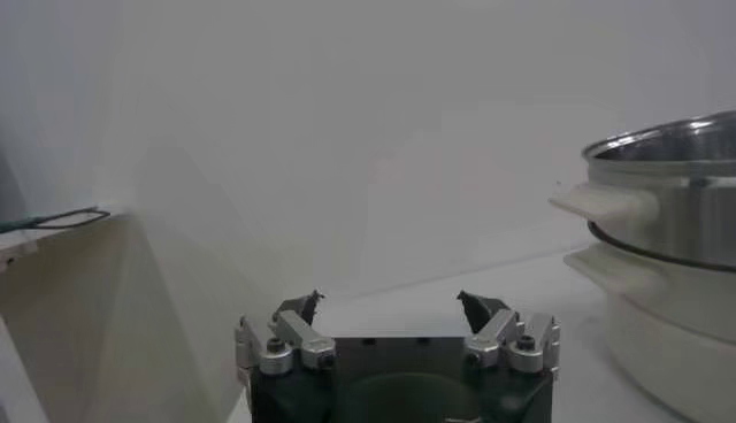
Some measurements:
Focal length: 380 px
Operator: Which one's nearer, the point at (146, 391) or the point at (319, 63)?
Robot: the point at (319, 63)
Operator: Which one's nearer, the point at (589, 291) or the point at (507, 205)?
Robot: the point at (589, 291)
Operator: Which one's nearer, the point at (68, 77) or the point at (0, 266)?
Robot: the point at (0, 266)
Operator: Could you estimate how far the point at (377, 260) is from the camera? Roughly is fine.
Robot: 28 inches
